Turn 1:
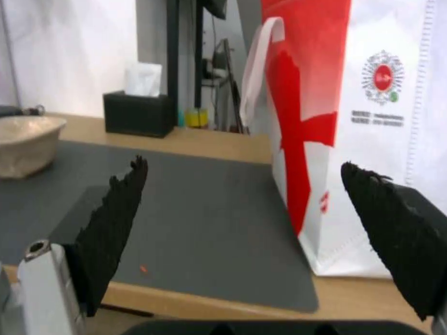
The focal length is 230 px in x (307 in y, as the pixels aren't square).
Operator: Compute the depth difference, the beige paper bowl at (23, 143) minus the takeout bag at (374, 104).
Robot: 16.1cm
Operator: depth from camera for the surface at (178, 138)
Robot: 78.1cm
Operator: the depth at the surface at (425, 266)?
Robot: 7.7cm
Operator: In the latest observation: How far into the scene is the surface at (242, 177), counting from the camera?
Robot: 55.9cm
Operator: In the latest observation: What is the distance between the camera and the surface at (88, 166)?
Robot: 54.9cm
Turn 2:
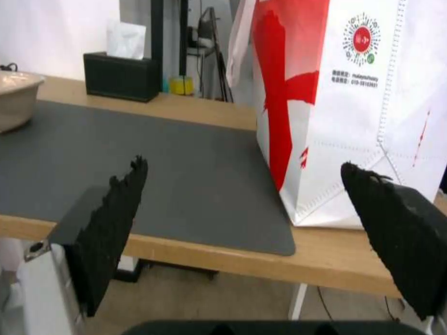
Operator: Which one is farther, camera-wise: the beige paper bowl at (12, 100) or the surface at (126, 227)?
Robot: the beige paper bowl at (12, 100)
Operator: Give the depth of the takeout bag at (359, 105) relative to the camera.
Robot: 29.7cm
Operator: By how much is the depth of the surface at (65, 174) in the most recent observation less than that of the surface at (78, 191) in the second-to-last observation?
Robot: 7.2cm
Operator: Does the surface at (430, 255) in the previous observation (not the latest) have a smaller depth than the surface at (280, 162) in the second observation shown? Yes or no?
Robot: yes
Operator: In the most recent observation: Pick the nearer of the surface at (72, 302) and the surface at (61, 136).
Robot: the surface at (72, 302)
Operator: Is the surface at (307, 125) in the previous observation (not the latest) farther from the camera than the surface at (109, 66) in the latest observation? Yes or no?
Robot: no
